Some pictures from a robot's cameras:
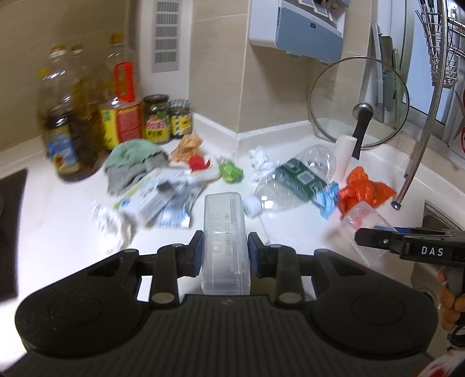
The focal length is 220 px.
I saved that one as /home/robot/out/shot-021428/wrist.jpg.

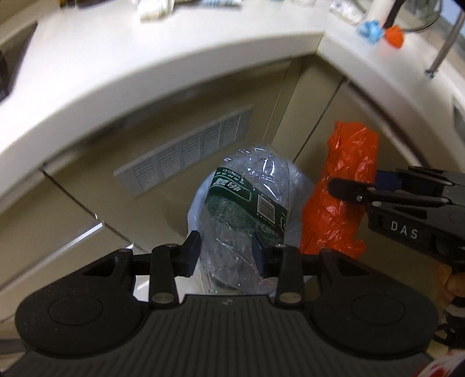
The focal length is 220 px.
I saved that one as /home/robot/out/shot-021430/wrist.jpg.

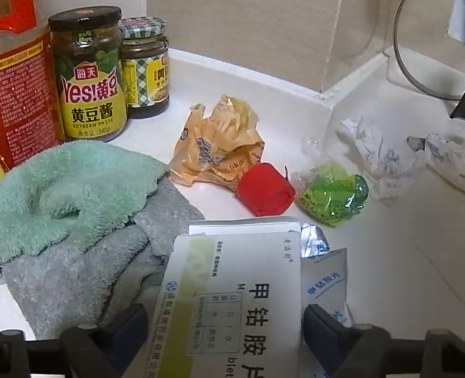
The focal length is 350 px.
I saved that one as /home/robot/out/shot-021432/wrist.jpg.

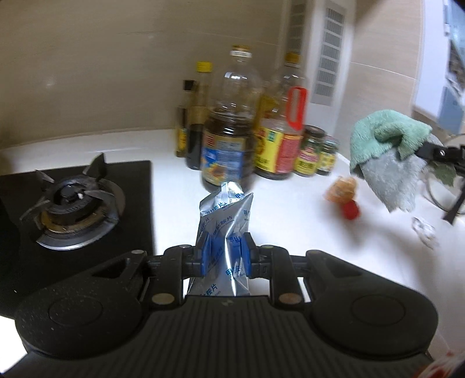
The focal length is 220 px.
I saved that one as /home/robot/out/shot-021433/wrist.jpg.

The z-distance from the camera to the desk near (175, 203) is 39.9 cm.
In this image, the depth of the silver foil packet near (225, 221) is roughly 15.9 cm.
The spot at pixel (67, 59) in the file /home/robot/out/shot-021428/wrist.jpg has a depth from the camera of 28.2 cm.
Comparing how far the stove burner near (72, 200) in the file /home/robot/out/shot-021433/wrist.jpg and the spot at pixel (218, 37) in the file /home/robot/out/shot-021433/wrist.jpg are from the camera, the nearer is the stove burner near (72, 200) in the file /home/robot/out/shot-021433/wrist.jpg.
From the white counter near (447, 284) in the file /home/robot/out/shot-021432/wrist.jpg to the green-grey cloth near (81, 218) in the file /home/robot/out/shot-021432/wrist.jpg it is 25.4 cm.
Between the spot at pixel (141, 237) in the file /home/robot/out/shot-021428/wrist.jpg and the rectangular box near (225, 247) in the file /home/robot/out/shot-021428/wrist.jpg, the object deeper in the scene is the spot at pixel (141, 237) in the file /home/robot/out/shot-021428/wrist.jpg.
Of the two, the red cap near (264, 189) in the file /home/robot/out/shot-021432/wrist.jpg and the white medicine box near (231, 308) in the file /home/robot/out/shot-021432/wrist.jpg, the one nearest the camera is the white medicine box.
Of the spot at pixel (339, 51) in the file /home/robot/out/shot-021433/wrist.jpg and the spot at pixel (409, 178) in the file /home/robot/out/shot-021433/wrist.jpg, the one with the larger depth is the spot at pixel (339, 51) in the file /home/robot/out/shot-021433/wrist.jpg.
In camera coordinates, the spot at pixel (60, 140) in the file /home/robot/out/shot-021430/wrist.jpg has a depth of 13.6 cm.
